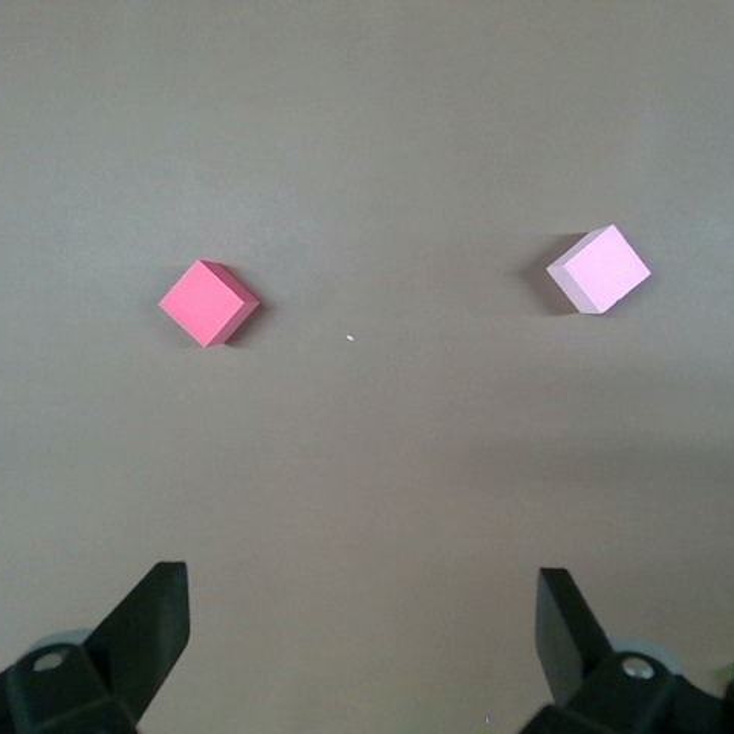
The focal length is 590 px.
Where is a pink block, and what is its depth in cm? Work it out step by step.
Pixel: (207, 302)
Edge pixels: (182, 278), (236, 328)
Apparent size = sqrt((236 - 182)**2 + (328 - 278)**2) = 74 px
Physical size ~ 6.8 cm
Distance = focal length * physical size / apparent size = 590 * 6.8 / 74 = 54.2 cm
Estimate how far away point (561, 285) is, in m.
0.600
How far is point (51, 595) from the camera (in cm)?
65.3
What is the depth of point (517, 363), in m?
0.628
